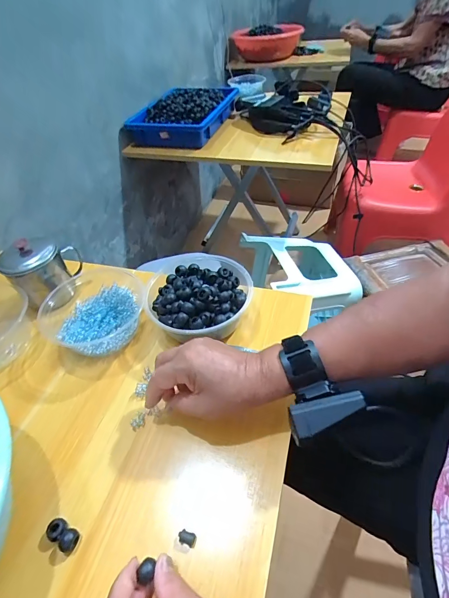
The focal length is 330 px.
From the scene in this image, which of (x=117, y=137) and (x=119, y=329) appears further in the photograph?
(x=117, y=137)

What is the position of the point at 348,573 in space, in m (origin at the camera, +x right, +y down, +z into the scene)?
(0.239, 0.532, 0.633)

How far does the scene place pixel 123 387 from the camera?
40.5cm

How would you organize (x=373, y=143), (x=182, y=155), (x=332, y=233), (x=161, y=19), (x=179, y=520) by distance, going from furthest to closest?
(x=373, y=143) > (x=332, y=233) > (x=161, y=19) > (x=182, y=155) > (x=179, y=520)

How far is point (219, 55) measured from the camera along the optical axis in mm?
1447

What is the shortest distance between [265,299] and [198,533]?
28.8 centimetres

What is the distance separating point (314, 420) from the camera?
0.971 feet

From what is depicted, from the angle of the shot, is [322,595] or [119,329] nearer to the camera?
[119,329]

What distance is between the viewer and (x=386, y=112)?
169.8 centimetres

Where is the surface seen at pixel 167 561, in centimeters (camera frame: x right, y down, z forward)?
(-4.6, 21.2, 26.4)

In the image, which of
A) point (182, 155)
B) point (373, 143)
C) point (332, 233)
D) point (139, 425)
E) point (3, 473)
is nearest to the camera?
point (3, 473)

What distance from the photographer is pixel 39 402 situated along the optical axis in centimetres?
40.1

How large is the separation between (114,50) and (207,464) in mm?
1012

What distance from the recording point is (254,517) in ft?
1.007

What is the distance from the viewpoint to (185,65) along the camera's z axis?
1180 mm

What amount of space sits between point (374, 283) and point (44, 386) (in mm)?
786

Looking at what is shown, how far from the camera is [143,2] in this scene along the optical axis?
1022 mm

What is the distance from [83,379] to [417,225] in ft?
3.383

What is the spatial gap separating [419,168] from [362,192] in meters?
0.340

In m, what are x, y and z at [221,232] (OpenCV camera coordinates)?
(-0.014, -0.274, 1.355)

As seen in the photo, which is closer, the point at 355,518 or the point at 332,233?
the point at 355,518

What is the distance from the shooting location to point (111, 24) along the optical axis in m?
0.813

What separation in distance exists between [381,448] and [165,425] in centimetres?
23.2
